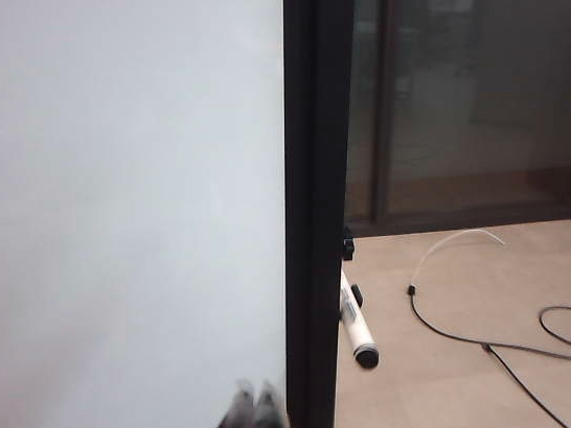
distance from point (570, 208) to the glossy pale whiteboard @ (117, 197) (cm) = 250.0
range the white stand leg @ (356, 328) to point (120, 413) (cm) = 19.5
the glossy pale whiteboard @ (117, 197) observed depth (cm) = 29.9
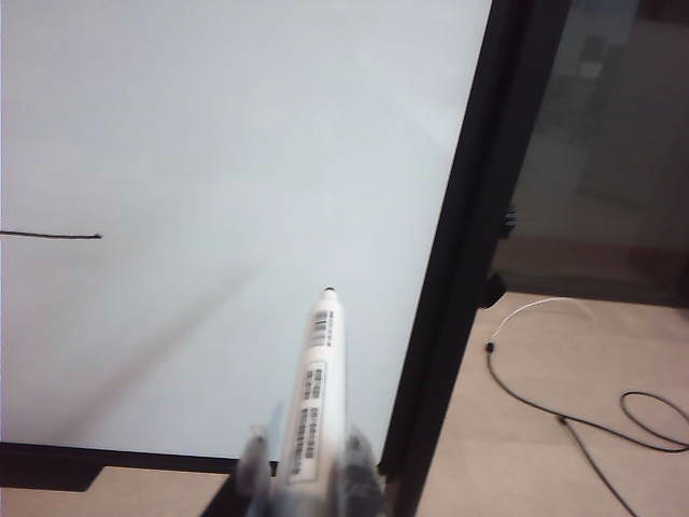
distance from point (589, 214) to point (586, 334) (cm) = 49.4
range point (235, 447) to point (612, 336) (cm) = 201.2
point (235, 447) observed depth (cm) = 38.9
